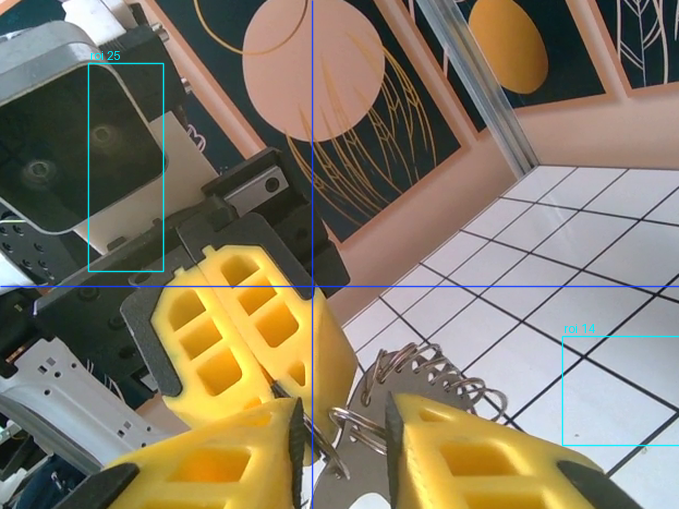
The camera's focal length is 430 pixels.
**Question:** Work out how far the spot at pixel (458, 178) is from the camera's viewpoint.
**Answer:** 34.0 in

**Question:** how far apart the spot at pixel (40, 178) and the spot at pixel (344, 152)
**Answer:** 28.2 in

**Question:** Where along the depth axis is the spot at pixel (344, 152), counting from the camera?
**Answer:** 31.6 in

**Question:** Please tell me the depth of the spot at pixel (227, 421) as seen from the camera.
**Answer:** 3.0 in

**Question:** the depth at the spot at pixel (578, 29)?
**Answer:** 23.3 in

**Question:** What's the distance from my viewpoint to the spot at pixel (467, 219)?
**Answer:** 34.4 in

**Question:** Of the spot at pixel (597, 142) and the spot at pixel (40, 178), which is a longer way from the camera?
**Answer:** the spot at pixel (597, 142)

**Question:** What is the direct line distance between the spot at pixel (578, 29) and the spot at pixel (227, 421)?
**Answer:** 27.8 in

